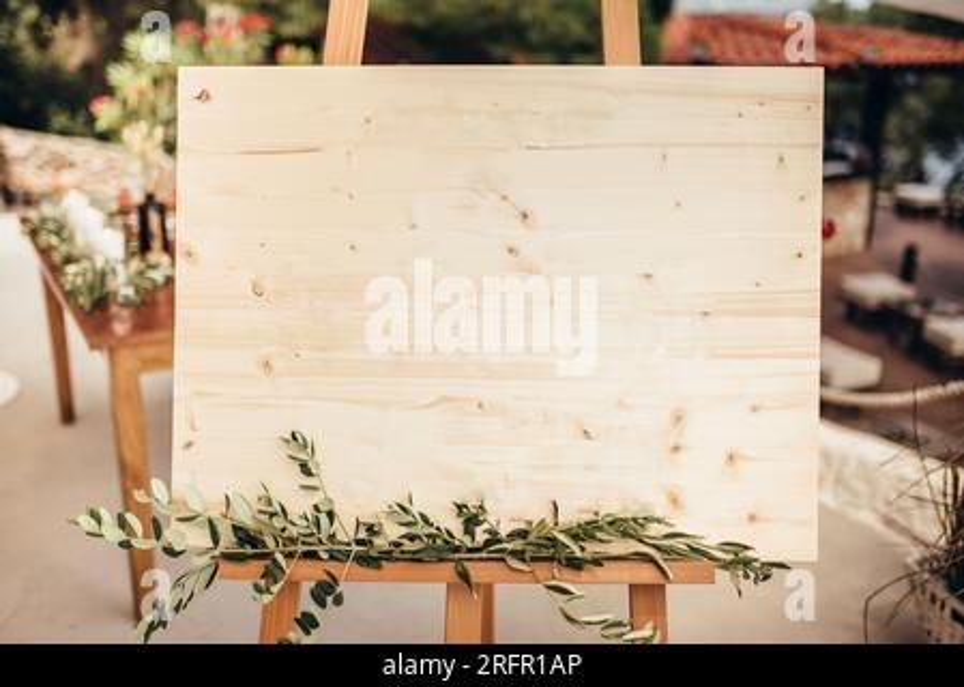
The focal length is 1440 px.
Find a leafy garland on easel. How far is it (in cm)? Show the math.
Location: (396, 542)
Opposite edges: (74, 522), (782, 567)
Size in the image = sqrt((782 - 74)^2 + (567 - 522)^2) = 709 px
Actual size ≈ 95.4 cm
Depth = focal length * actual size / size in the image = 1440 * 95.4 / 709 = 193.8 cm
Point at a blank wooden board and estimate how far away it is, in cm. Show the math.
Location: (477, 215)
Opposite edges: (181, 254), (819, 318)
Size in the image = sqrt((819 - 181)^2 + (318 - 254)^2) = 641 px
Actual size ≈ 86.3 cm
Depth = focal length * actual size / size in the image = 1440 * 86.3 / 641 = 193.9 cm
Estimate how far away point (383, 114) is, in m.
1.927
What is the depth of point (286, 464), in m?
1.964
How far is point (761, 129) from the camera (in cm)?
192.4
